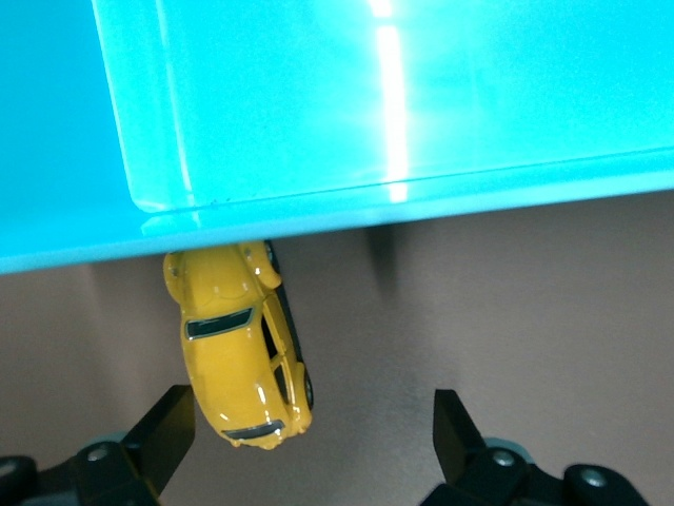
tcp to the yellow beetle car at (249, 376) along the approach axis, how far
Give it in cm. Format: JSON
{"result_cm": 0.7}
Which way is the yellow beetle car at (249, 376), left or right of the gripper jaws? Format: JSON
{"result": "left"}
